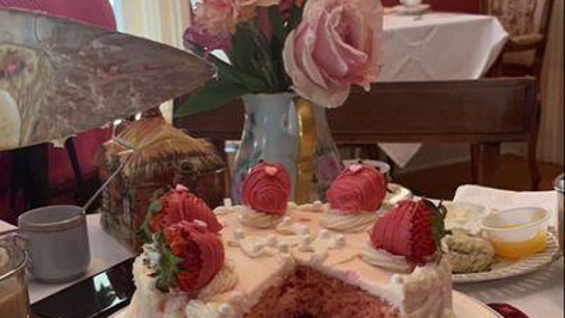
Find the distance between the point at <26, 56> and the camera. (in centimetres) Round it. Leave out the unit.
78
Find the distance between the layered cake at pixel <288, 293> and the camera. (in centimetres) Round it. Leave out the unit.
94
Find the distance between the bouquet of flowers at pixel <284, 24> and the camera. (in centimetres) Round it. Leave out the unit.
103
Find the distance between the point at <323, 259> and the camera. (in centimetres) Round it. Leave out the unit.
92
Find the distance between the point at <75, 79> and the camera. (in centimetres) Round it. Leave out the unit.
78
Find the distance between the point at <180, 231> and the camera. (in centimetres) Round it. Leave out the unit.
85
